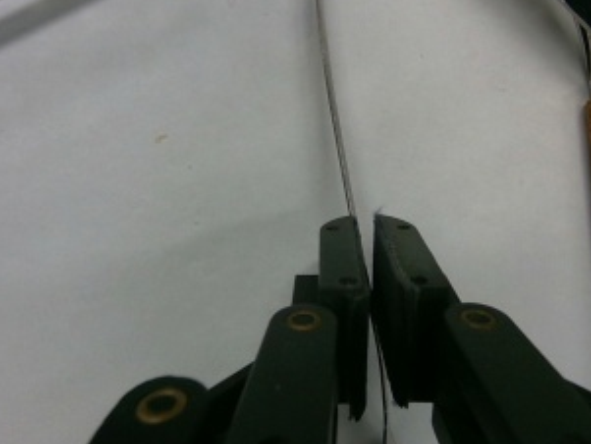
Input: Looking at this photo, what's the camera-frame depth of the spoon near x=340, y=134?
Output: Roughly 4.8 in from the viewpoint.
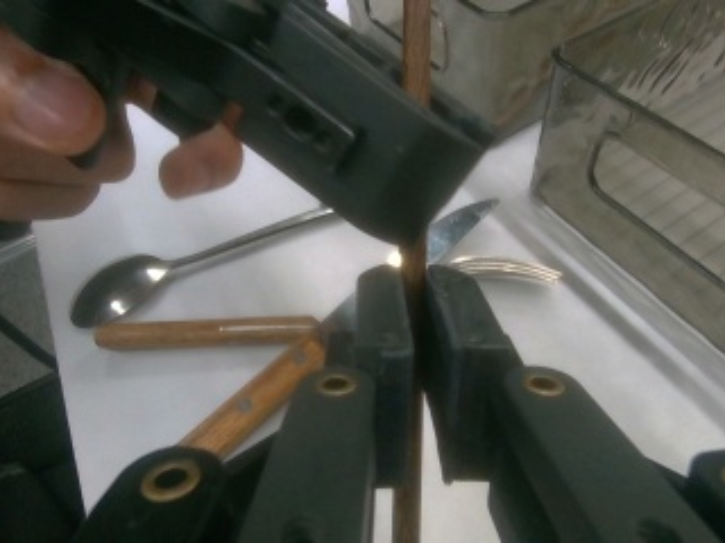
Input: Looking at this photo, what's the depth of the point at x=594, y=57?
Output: Roughly 8.1 in from the viewpoint.
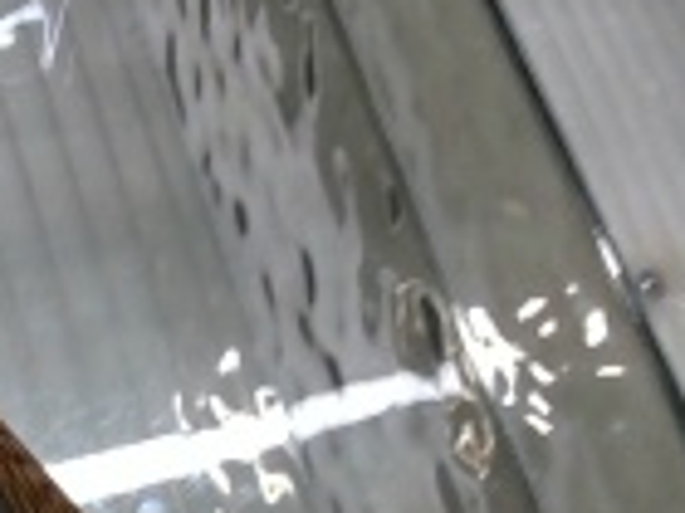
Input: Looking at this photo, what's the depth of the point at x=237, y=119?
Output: Roughly 8.8 in from the viewpoint.
